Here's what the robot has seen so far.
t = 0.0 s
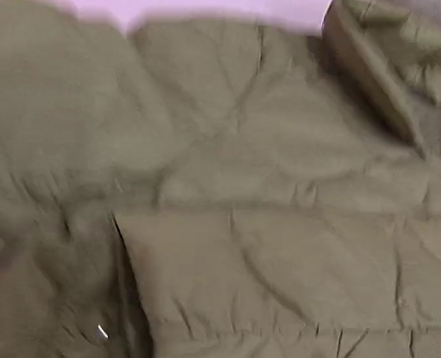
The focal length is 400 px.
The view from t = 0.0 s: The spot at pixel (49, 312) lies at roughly 5in from the camera.
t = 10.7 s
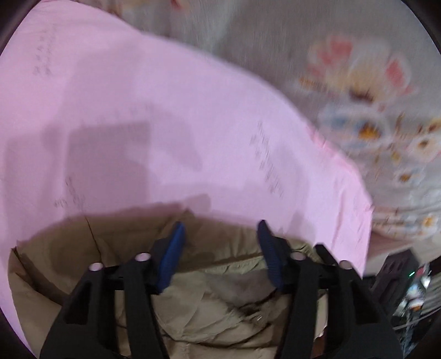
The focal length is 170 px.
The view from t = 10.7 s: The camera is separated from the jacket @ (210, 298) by 5in.
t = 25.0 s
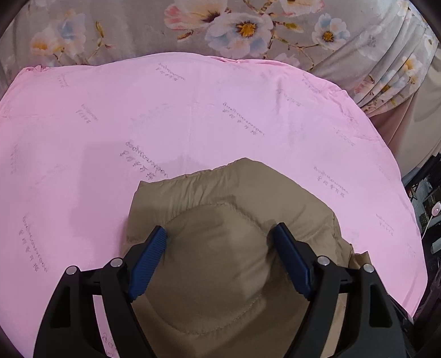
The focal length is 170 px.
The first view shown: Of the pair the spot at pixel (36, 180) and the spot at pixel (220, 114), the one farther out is the spot at pixel (220, 114).
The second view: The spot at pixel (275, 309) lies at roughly 7in from the camera.
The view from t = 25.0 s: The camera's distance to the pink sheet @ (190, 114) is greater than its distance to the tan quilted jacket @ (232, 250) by 9in.
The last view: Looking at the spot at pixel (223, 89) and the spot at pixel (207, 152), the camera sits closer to the spot at pixel (207, 152).
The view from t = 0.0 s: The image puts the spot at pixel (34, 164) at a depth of 7in.
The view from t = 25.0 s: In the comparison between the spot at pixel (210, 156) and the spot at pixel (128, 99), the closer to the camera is the spot at pixel (210, 156).
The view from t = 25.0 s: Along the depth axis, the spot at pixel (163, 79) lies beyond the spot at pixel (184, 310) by 11in.
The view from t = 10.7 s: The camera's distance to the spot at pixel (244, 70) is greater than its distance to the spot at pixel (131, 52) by 4in.
